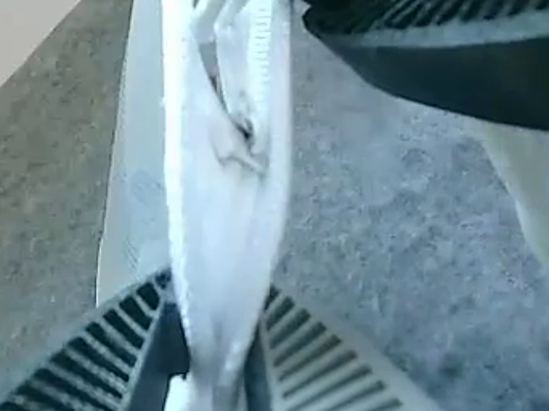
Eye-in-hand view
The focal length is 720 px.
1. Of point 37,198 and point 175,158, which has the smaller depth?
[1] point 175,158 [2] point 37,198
[1] point 175,158
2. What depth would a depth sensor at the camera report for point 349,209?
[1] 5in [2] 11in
[2] 11in
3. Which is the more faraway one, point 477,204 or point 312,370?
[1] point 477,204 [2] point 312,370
[1] point 477,204
